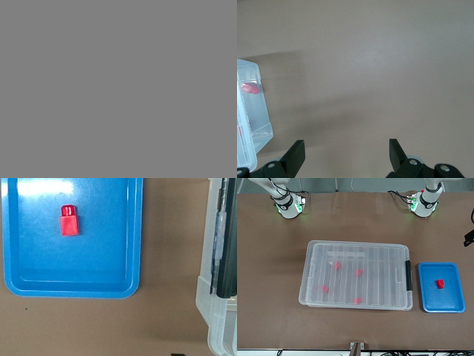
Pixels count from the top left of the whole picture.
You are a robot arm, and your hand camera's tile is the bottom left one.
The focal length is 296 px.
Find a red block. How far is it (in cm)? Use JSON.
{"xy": [70, 220], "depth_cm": 55.9}
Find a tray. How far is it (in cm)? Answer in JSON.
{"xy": [39, 264], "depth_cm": 60.4}
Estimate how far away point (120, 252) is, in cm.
59.7
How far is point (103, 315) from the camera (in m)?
0.621
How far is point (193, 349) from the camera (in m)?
0.633
